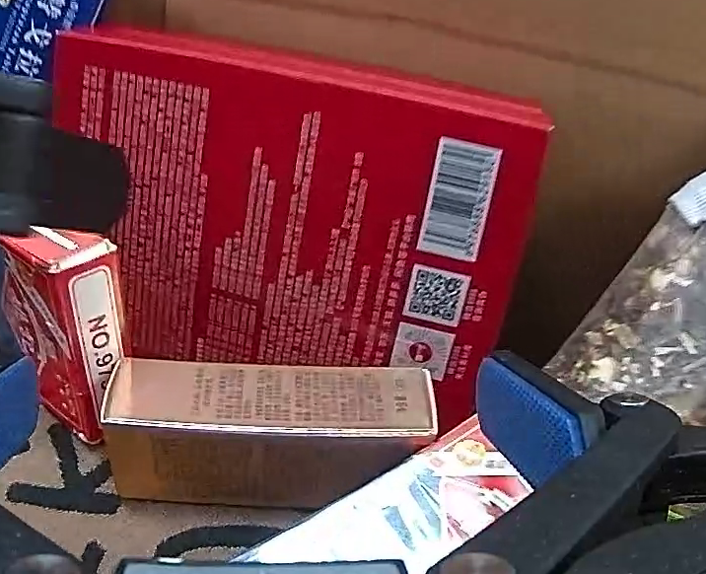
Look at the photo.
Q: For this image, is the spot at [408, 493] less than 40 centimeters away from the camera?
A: yes
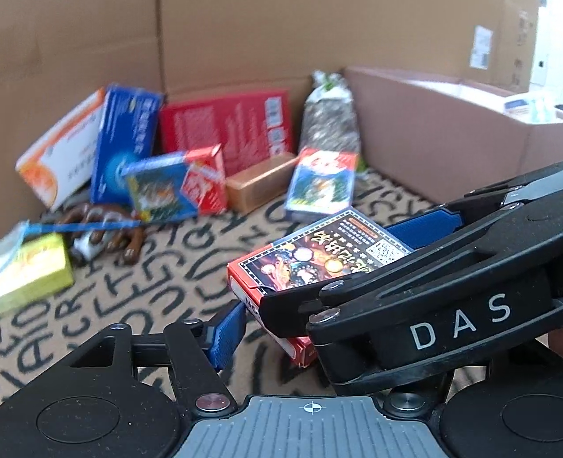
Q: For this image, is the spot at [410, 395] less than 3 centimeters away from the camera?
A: no
